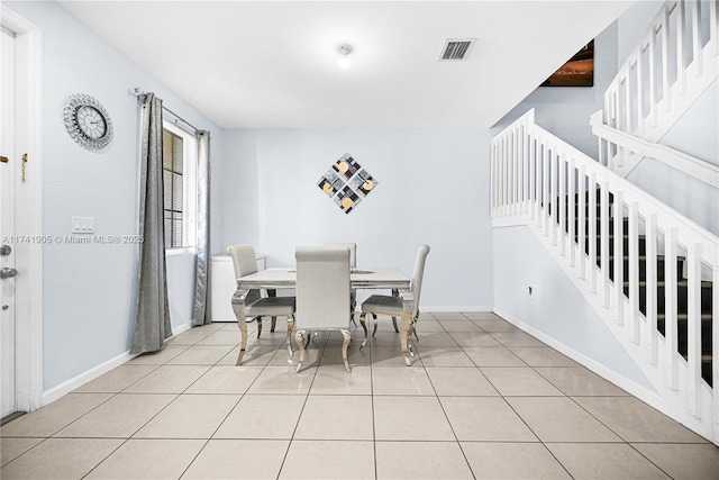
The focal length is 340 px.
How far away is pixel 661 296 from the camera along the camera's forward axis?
261 cm

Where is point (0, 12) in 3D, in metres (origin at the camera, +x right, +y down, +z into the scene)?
(-2.04, -1.29, 1.92)

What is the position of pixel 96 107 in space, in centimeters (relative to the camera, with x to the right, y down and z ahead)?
(-201, -101, 258)

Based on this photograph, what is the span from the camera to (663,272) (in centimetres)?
284

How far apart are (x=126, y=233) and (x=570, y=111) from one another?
574 cm

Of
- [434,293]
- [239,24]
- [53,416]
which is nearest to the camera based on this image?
[53,416]

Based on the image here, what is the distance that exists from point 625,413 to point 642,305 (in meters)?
0.93

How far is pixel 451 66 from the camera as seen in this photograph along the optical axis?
10.3 ft

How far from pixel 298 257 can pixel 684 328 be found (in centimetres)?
271

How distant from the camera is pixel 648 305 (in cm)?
218

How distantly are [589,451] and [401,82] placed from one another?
130 inches

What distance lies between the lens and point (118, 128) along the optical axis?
282cm

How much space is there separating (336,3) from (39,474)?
307 cm

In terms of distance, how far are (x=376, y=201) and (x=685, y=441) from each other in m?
3.86

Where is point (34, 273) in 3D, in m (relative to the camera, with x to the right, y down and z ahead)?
(-2.03, 0.21, 2.11)

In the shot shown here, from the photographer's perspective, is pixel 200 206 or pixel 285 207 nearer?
pixel 200 206

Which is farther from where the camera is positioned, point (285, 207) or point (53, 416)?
point (285, 207)

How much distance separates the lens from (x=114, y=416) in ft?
6.72

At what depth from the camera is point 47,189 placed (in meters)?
2.21

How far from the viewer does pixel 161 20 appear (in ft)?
8.07

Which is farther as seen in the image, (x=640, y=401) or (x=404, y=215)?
(x=404, y=215)

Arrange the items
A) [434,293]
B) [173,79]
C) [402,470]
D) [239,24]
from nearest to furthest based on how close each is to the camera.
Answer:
[402,470], [239,24], [173,79], [434,293]

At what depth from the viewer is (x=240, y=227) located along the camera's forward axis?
499cm
